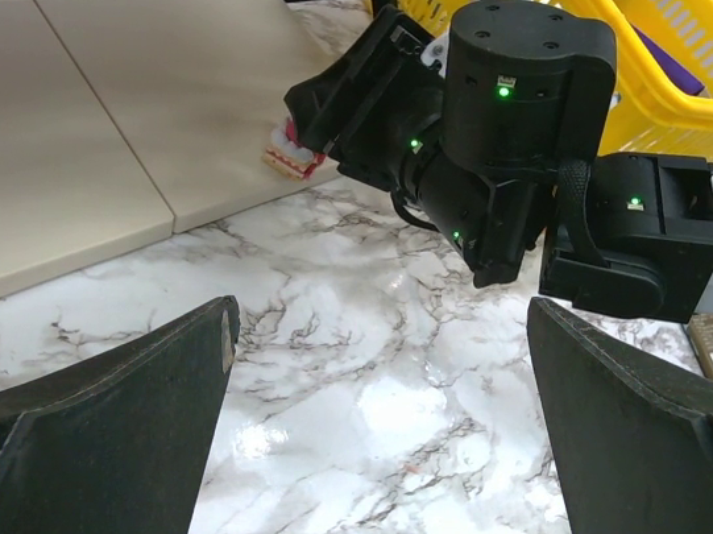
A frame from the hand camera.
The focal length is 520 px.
Input: What is the remaining forward travel for the fingers to reach the marble at <382, 430>? Say it as you would aloud.
Output: Fifty-eight millimetres.
Input: Advance the TCP 150 millimetres along its approach direction: would it remain short of the yellow basket at <655, 119>?
Output: Yes.
Input: Which way is the yellow basket at <655, 119>, left or right of the gripper jaws?
Output: Right.
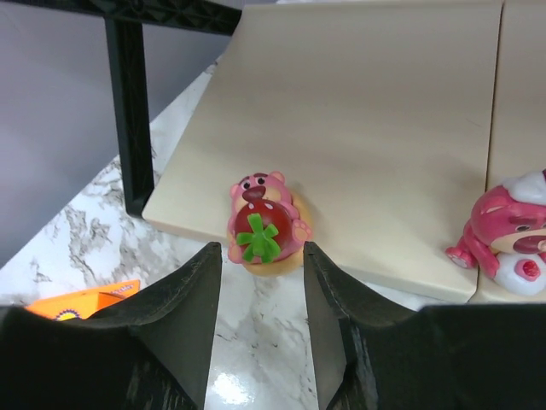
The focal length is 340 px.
Input: What is the remaining forward travel for the fingers to reach the pink bear toy at <258, 187>? Say it as you would aloud.
Output: Fifty millimetres.
Input: Which way is the small red-pink toy at <503, 239>, left or right of the gripper jaws?
Output: Right.
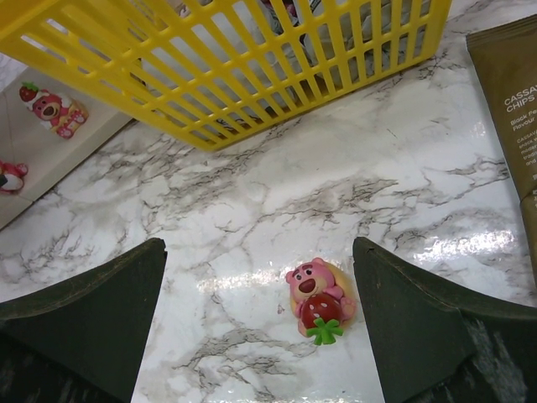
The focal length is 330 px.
Input: What is the remaining forward travel for the fingers to reach the yellow basket at <97, 45>? Say it as you would aloud.
Output: One hundred twenty-three millimetres.
Input: Which way is the pink bear toy at <312, 279>, left or right of the gripper jaws?
Output: Right.
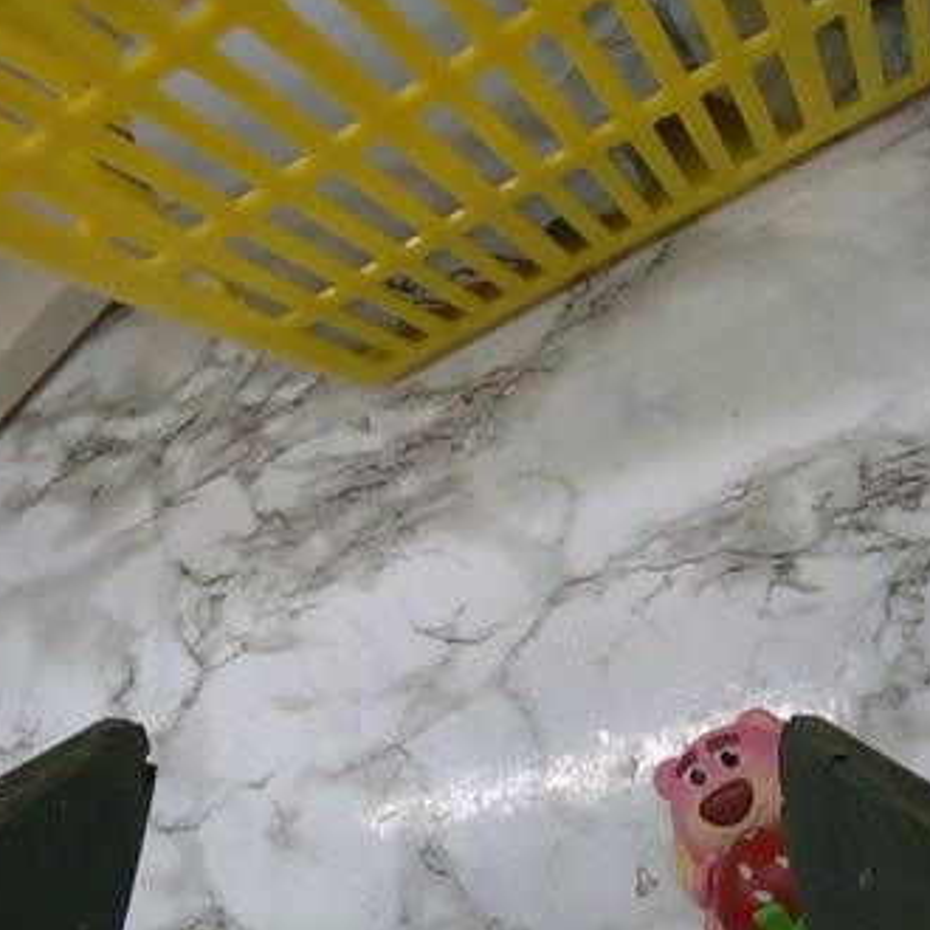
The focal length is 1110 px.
Input: What is the remaining forward travel for the fingers to reach the yellow basket at <336, 145>? Say it as you would aloud.
Output: One hundred sixty-five millimetres.
Input: Which way is the yellow basket at <336, 145>, left or right of the gripper jaws?
Output: Left.
